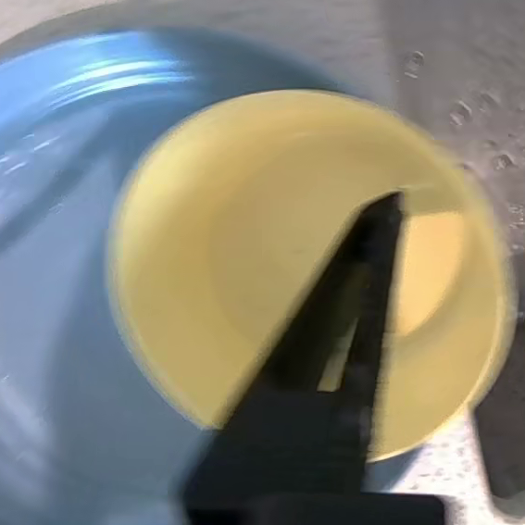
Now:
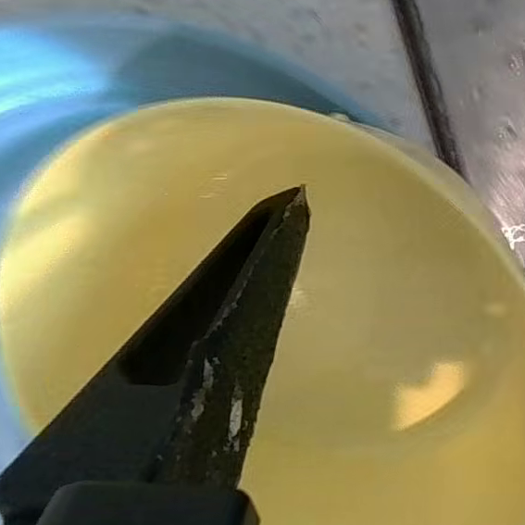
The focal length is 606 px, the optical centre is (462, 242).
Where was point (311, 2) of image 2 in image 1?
[328, 31]
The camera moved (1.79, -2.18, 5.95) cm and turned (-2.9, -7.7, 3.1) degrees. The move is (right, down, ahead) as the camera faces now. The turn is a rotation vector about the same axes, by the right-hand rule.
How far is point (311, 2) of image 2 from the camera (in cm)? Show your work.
In image 1: (328, 31)
Lens distortion: small
With the camera's turn undone = (328, 31) rotated by (2.9, 7.7, -3.1) degrees = (398, 6)
Parallax in x = 398 − 311 = 87 px
Pixels from centre = 398 − 462 = -64 px
Depth = (focal length × move right − pixels from centre × move ahead) ÷ parallax = (606 × 1.79 − (-64) × 5.95) ÷ 87 = (1084.74 − (-380.8)) ÷ 87 = 1465.54 ÷ 87 = 16.8 cm
